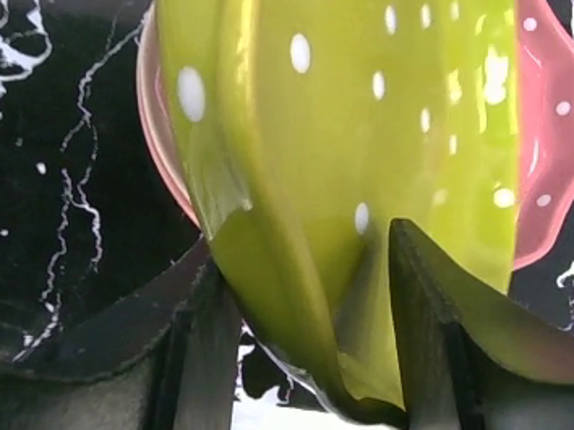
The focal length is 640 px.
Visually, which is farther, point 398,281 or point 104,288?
point 104,288

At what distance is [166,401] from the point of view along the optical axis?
74mm

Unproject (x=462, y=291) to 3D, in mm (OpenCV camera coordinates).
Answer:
(27, 12, 98)

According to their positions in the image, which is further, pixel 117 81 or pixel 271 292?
pixel 117 81

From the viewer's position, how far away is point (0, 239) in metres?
0.263

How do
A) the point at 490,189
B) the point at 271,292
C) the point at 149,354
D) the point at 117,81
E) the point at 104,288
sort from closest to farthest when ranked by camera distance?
1. the point at 149,354
2. the point at 271,292
3. the point at 490,189
4. the point at 104,288
5. the point at 117,81

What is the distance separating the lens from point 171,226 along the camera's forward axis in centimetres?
27.7

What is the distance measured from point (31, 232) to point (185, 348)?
8.08 inches

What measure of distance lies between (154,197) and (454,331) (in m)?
0.212

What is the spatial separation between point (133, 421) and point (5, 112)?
0.248m

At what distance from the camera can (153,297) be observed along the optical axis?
0.327ft

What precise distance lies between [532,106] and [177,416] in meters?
0.259

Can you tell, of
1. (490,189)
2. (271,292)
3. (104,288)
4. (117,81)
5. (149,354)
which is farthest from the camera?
(117,81)

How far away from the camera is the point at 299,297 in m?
0.105

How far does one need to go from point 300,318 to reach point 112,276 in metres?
0.177

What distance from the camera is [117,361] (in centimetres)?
7.4

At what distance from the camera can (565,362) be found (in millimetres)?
68

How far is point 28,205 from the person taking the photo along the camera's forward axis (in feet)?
0.881

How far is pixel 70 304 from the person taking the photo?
261 mm

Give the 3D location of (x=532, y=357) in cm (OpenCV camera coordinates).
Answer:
(2.8, 1.6, 7.2)

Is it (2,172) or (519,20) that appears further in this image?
(519,20)

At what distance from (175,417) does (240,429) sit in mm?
196

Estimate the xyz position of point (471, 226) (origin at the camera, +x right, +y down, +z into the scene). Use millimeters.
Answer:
(55, 3, 187)
